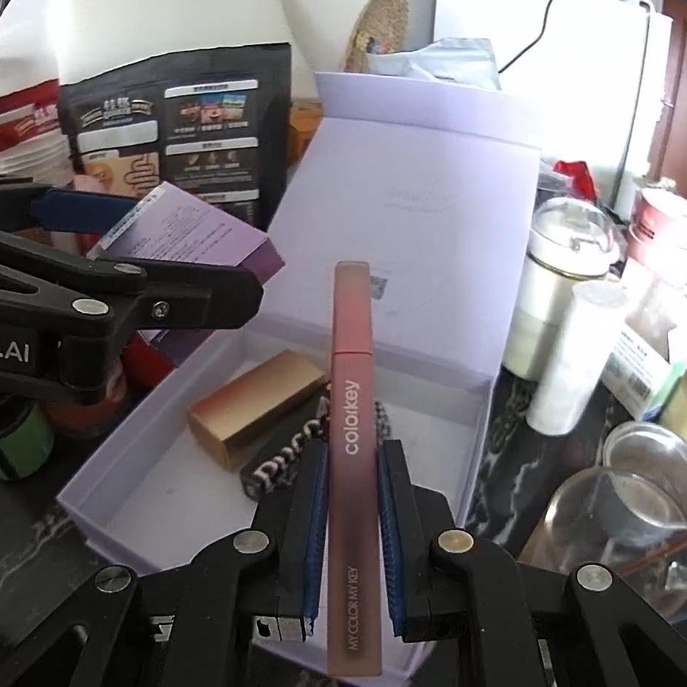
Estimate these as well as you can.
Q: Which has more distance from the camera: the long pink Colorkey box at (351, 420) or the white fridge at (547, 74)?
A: The white fridge is more distant.
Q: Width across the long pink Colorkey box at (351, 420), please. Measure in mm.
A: That'd be about 12 millimeters.
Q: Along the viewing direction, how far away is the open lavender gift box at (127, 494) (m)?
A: It's roughly 0.283 meters from the lens.
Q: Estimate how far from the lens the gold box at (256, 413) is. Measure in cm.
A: It's roughly 31.0 centimeters from the lens.
